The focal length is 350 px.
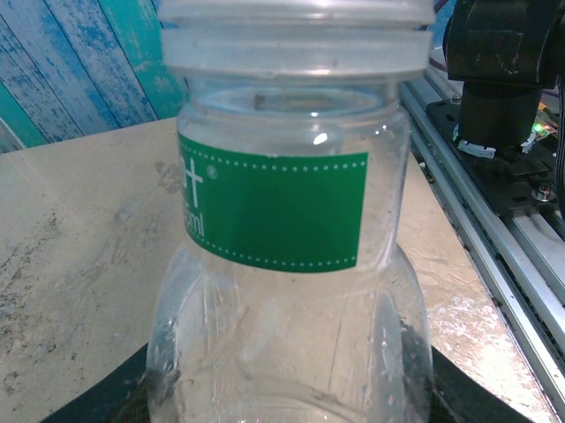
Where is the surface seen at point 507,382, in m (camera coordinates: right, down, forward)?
(0.125, 0.096, 0.191)

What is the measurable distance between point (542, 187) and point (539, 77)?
0.087 m

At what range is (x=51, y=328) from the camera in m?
0.291

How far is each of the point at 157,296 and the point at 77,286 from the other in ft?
0.305

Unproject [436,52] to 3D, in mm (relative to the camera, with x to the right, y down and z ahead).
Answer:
(247, -259, 553)

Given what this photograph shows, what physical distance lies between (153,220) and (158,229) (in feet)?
0.065

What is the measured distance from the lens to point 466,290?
0.237 m

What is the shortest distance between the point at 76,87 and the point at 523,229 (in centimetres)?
70.3

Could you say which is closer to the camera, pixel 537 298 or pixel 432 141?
pixel 537 298

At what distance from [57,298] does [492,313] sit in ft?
1.173

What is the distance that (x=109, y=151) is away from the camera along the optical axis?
535mm

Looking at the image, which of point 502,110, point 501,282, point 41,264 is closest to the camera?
point 501,282

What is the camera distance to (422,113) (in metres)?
0.425

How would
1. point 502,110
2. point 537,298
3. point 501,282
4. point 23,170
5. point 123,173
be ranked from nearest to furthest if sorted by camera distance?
1. point 537,298
2. point 501,282
3. point 502,110
4. point 123,173
5. point 23,170

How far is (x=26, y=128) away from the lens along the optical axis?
672 millimetres

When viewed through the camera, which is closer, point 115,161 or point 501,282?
point 501,282

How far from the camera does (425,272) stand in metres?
0.255

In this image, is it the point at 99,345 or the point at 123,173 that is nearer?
the point at 99,345

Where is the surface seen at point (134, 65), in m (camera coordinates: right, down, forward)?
(-0.257, -0.252, 0.587)

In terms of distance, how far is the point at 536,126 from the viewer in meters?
0.349

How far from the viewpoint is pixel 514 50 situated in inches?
9.69

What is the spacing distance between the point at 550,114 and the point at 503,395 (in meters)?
0.299

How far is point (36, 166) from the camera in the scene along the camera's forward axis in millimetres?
552
